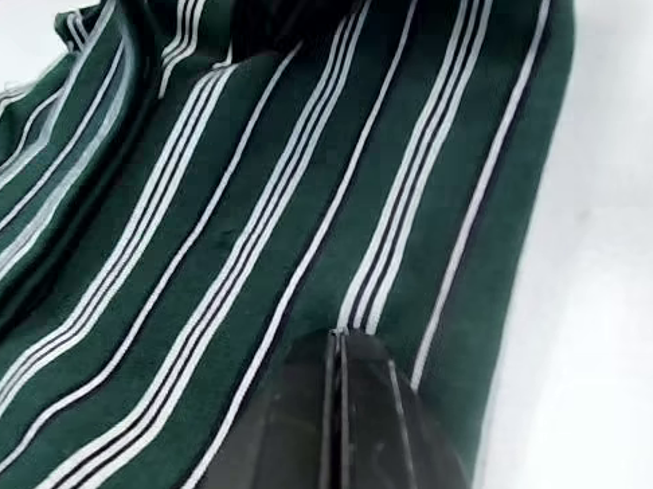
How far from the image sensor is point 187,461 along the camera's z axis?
0.282ft

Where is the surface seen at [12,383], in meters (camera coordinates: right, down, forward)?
(-0.089, 0.039, 0.111)

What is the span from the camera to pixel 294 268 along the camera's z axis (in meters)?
0.106

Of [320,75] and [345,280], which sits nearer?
[345,280]

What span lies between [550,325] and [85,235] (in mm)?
149

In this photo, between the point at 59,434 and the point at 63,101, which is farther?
the point at 63,101

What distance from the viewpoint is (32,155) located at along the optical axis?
0.183 m

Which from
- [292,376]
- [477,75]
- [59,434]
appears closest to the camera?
[292,376]

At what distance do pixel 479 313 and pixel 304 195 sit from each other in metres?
0.058

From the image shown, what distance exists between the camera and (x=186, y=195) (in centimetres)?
13.3

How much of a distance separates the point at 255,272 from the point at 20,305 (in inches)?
3.40

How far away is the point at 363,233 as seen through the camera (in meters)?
0.107

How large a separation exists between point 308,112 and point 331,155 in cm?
1.9

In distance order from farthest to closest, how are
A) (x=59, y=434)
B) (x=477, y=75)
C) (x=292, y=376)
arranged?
(x=477, y=75) > (x=59, y=434) > (x=292, y=376)

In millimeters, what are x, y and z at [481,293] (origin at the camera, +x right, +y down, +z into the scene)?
(35, 11, 91)

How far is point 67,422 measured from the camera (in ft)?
0.317

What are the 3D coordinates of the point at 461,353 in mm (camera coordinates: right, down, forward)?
(29, 23, 84)

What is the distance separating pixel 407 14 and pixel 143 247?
0.386ft

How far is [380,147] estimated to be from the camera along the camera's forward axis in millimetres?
121

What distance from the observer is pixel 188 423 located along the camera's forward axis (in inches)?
3.57

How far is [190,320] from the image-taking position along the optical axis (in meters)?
0.107

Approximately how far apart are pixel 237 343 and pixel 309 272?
0.026 m

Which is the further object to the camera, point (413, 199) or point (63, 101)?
point (63, 101)
